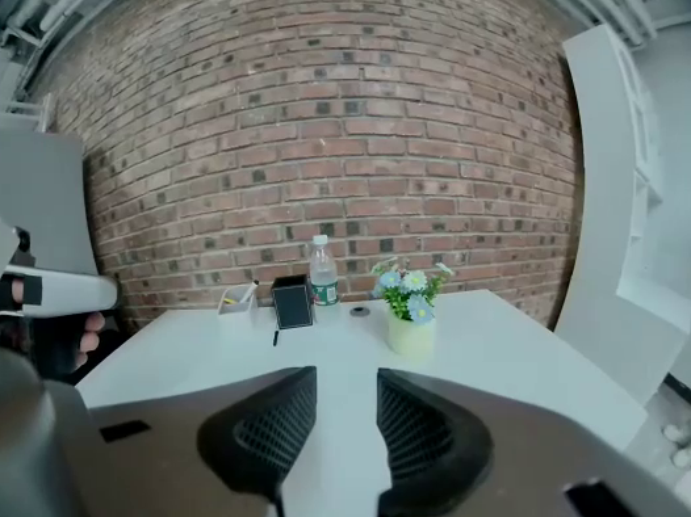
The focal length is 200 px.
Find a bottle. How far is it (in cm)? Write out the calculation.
Position in the image: (323, 268)
Edges: (323, 235), (323, 305)
Size in the image = 305 - 235 = 70 px
Actual size ≈ 16.3 cm
Distance = focal length × actual size / size in the image = 200 × 16.3 / 70 = 46.6 cm
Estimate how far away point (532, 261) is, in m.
0.651
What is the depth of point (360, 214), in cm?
56.1
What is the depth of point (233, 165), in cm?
48.7
